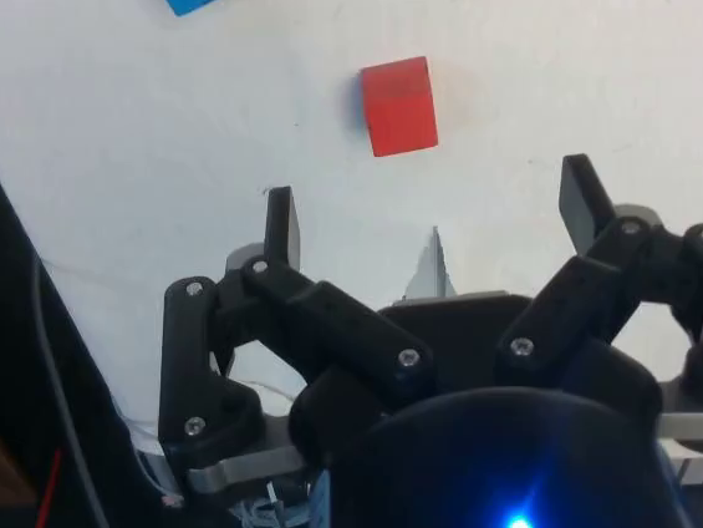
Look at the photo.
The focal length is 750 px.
Of the pair pixel column 11, row 238 and pixel column 97, row 183, the one farther out is pixel column 11, row 238.
The red cube at pixel column 401, row 106 appears at a camera distance of 54.4 cm.
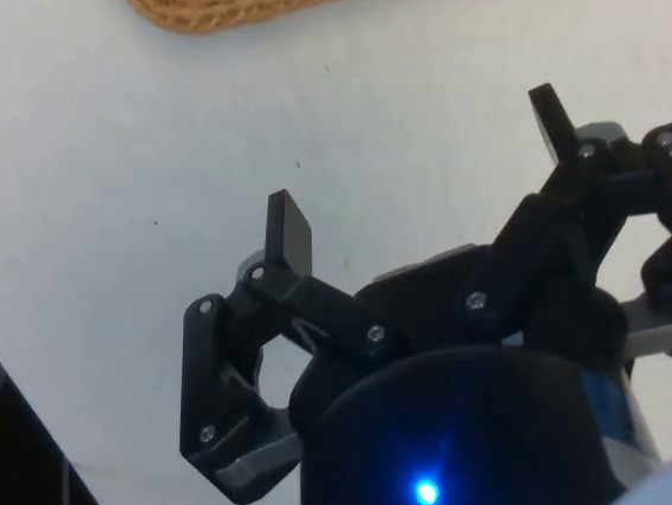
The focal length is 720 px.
Of the pair pixel column 58, row 21 and pixel column 41, row 202, the one farther out is pixel column 41, row 202.
Pixel column 214, row 167 appears at a camera distance of 47.9 cm.
